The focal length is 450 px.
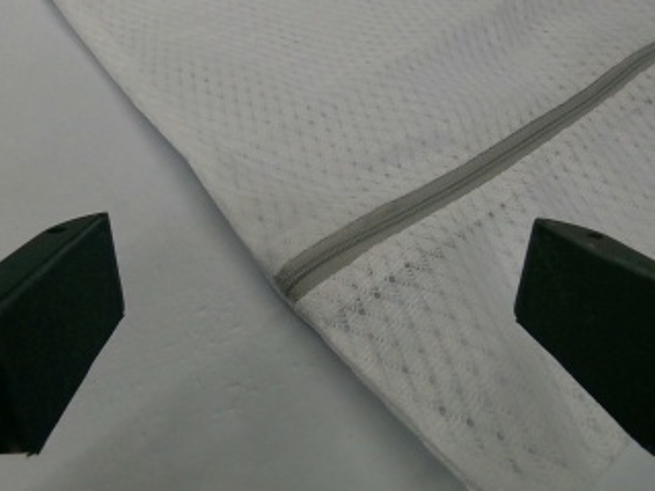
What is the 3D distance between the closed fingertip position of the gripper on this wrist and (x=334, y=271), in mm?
39

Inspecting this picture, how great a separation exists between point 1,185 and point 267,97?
11.4cm

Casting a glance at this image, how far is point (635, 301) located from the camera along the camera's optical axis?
0.074m

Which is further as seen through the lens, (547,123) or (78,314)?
(547,123)

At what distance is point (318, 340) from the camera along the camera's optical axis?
5.40 inches

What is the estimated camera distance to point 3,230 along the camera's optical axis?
151mm

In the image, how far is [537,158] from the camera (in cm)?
18.1

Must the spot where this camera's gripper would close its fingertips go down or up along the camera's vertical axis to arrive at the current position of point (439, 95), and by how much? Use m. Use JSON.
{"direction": "up", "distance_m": 0.068}

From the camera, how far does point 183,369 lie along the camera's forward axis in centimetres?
12.9

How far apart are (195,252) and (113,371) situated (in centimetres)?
4.6

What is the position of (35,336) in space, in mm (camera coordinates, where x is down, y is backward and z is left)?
(14, -66, 46)

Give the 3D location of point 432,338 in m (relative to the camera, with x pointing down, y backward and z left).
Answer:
(0.029, -0.140, -0.032)

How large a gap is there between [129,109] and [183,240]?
7.8 cm

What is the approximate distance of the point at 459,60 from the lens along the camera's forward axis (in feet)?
0.702

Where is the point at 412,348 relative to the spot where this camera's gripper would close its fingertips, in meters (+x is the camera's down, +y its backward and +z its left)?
(0.029, -0.026, -0.026)

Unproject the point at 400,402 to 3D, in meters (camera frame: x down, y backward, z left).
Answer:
(0.045, -0.129, -0.020)

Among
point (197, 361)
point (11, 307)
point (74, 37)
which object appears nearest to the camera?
point (11, 307)

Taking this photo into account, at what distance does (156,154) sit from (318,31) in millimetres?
108

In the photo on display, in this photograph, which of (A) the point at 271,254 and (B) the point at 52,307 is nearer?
(B) the point at 52,307

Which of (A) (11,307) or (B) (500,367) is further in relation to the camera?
(B) (500,367)

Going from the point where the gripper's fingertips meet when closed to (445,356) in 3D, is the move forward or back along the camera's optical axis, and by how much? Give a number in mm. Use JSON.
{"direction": "forward", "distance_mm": 25}

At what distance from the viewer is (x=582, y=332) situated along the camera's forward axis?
84mm

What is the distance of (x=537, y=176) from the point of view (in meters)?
0.176

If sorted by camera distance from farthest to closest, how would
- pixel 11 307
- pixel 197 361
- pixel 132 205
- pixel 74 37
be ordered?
pixel 74 37 → pixel 132 205 → pixel 197 361 → pixel 11 307

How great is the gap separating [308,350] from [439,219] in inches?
2.64

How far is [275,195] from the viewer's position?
16.6 cm

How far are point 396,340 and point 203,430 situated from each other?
0.204ft
